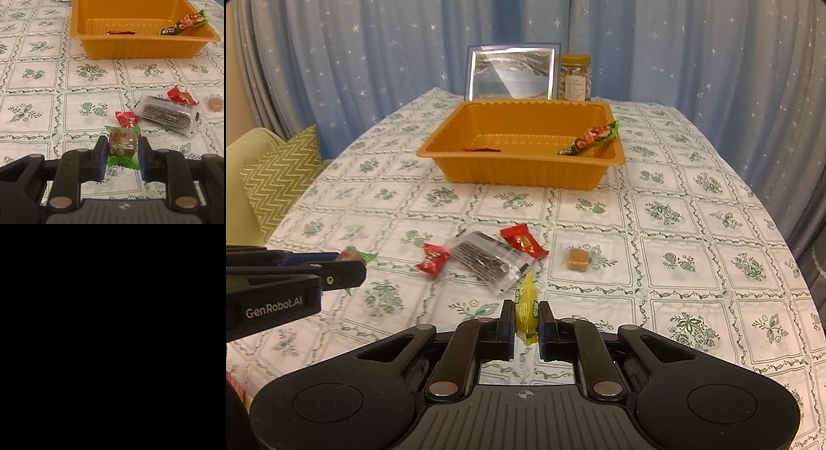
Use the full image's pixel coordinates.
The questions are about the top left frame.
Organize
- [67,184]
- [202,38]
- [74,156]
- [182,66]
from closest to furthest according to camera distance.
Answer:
[67,184]
[74,156]
[202,38]
[182,66]

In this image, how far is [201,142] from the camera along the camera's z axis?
0.271 m

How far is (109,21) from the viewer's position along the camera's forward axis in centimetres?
47.5

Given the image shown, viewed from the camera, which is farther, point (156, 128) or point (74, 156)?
point (156, 128)

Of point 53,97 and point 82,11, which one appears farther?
point 82,11

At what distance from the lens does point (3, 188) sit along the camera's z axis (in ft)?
0.217

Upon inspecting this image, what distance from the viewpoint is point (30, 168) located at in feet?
0.279

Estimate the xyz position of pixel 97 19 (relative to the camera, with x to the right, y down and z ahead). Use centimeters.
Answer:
(-3.6, -21.9, 47.8)

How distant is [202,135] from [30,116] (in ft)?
0.786

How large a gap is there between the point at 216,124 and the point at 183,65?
0.472ft

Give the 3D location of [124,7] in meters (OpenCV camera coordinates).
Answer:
(0.027, -0.247, 0.467)

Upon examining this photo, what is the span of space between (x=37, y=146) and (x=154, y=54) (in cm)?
25.9

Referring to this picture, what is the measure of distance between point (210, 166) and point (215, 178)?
0.035 feet

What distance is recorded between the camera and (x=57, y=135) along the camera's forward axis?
0.889 ft

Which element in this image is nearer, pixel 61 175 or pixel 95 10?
pixel 61 175

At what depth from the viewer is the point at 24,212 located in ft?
0.186

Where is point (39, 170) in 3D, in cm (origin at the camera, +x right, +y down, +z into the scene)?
(-3.2, 2.6, 9.0)

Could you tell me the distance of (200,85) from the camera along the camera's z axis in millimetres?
348

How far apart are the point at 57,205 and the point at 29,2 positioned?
2.174 ft

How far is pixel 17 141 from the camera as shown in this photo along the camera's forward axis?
25.9cm

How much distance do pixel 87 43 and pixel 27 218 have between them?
0.319 metres

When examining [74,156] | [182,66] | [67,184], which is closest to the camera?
[67,184]

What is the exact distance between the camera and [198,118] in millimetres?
296
